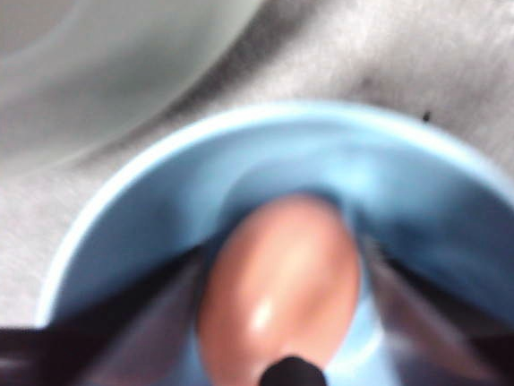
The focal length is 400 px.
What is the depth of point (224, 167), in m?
0.113
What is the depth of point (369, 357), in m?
0.136
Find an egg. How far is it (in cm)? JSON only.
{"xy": [281, 288], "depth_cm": 10.9}
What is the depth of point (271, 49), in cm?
14.7
